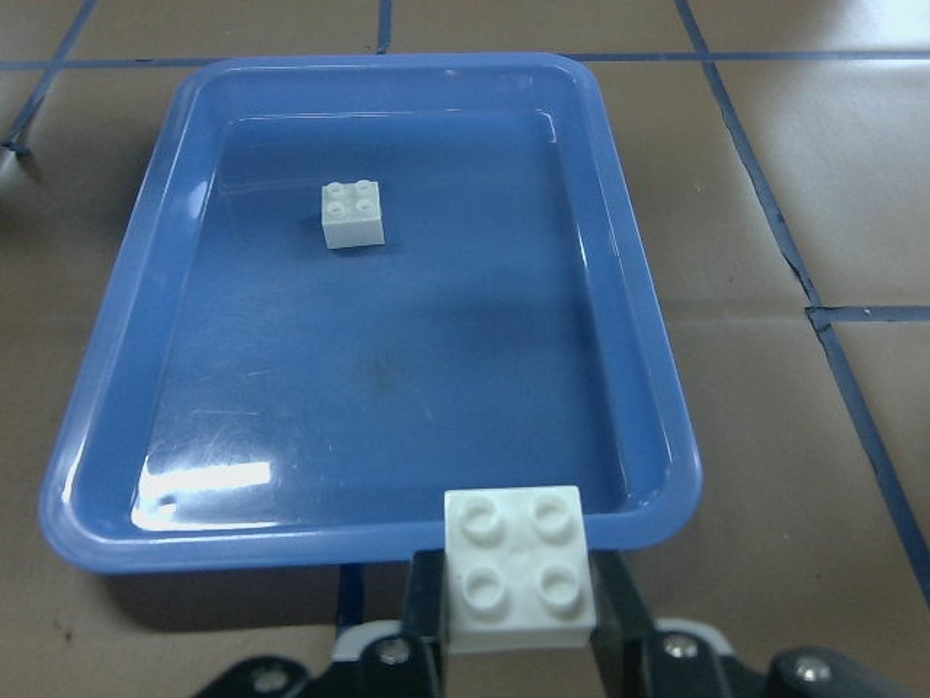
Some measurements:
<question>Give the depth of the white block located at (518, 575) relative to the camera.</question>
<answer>Approximately 148 mm.</answer>
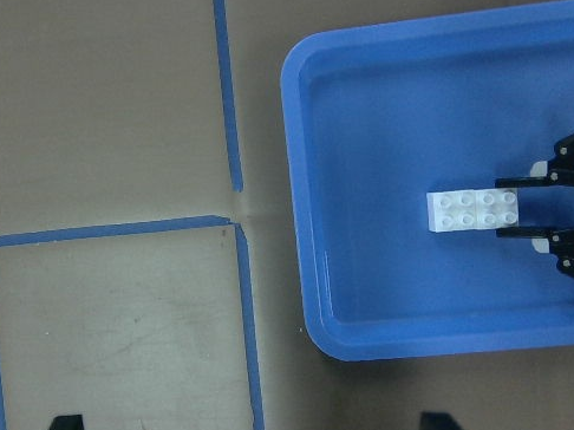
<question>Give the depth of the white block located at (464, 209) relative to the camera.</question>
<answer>Approximately 435 mm.</answer>
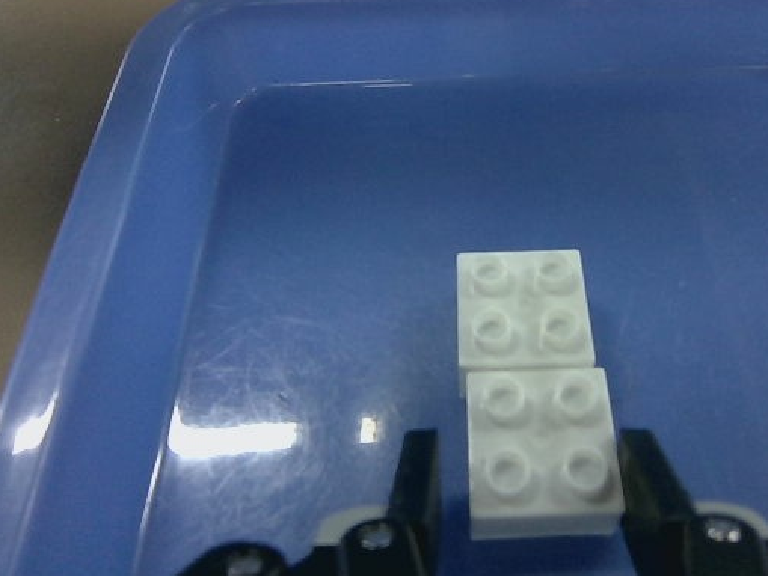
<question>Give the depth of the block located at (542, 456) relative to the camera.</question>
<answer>Approximately 150 mm.</answer>
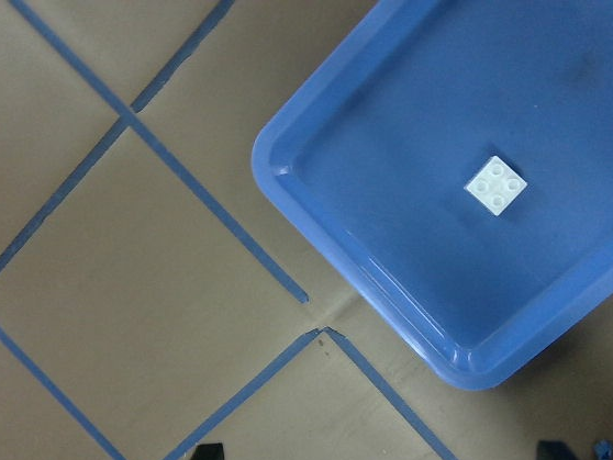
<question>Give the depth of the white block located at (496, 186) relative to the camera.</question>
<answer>Approximately 376 mm.</answer>
